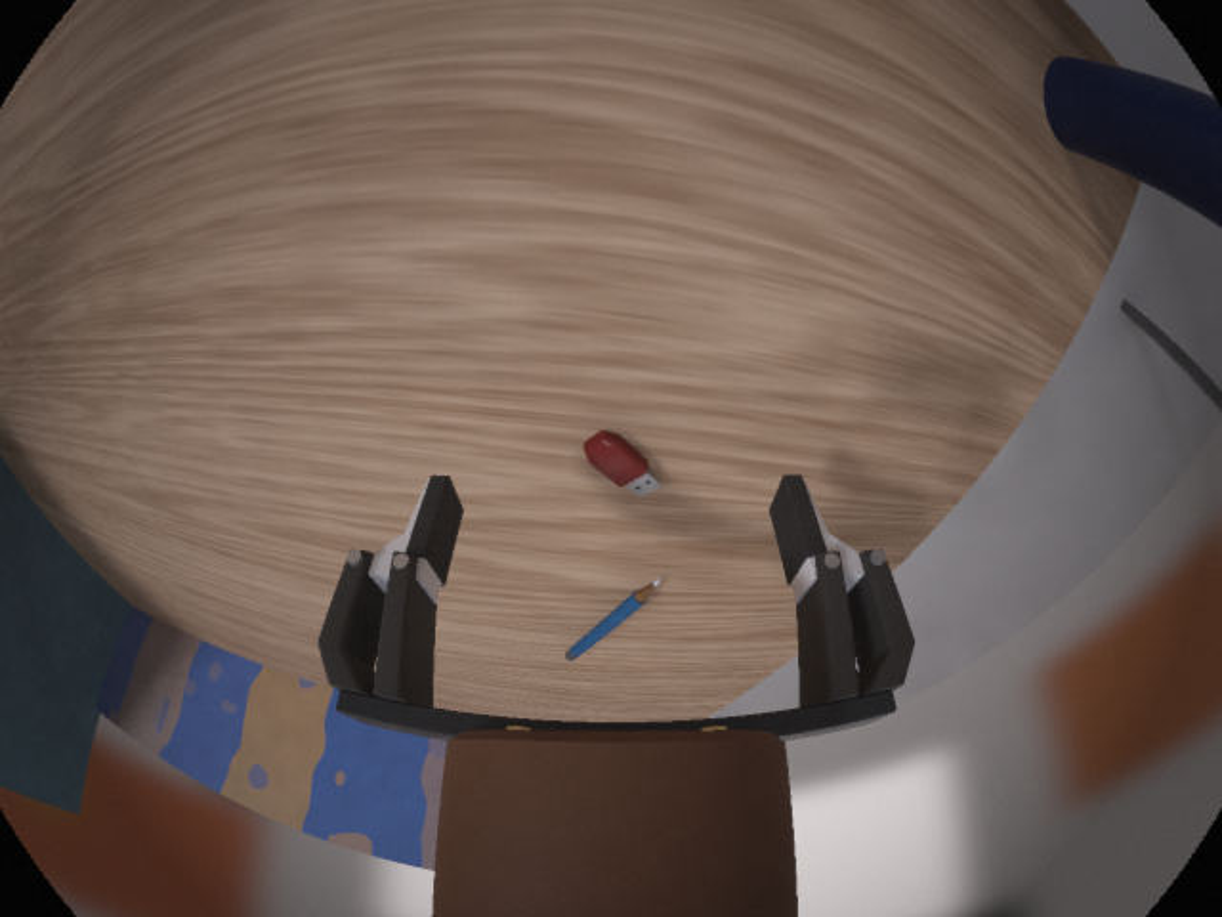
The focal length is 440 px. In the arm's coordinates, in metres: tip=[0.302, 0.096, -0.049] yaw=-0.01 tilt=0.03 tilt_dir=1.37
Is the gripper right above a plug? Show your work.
Plug: at (621, 463)
Going straight down, the gripper lands at: (615, 403)
Offset right in the picture: about 0.002 m
Offset up in the picture: about -0.023 m
Picture right, in the arm's axes = (cos(yaw), sin(yaw)) = (cos(-0.01), sin(-0.01)) = (1.000, -0.010)
Picture up, in the arm's axes = (-sin(yaw), cos(yaw)) = (0.010, 1.000)
Move = offset right * picture right + offset up * picture up = 0.002 * (1.000, -0.010) + (-0.023) * (0.010, 1.000) = (0.002, -0.023) m
Goal = tip + move = (0.302, 0.096) + (0.002, -0.023) = (0.304, 0.073) m
Length of the move = sqrt(0.002^2 + (-0.023)^2) = 0.023 m
Lined up (within 0.02 m)? 0.023 >= 0.02, so no
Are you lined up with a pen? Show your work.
Pen: at (611, 621)
Going straight down, the gripper lands at: (615, 403)
Offset right in the picture: about -0.002 m
Offset up in the picture: about -0.173 m
Picture right, in the arm's axes = (cos(yaw), sin(yaw)) = (cos(-0.01), sin(-0.01)) = (1.000, -0.010)
Picture up, in the arm's axes = (-sin(yaw), cos(yaw)) = (0.010, 1.000)
Move = offset right * picture right + offset up * picture up = -0.002 * (1.000, -0.010) + (-0.173) * (0.010, 1.000) = (-0.004, -0.173) m
Goal = tip + move = (0.302, 0.096) + (-0.004, -0.173) = (0.298, -0.077) m
Length of the move = sqrt((-0.004)^2 + (-0.173)^2) = 0.173 m
Lined up (within 0.02 m)? 0.173 >= 0.02, so no
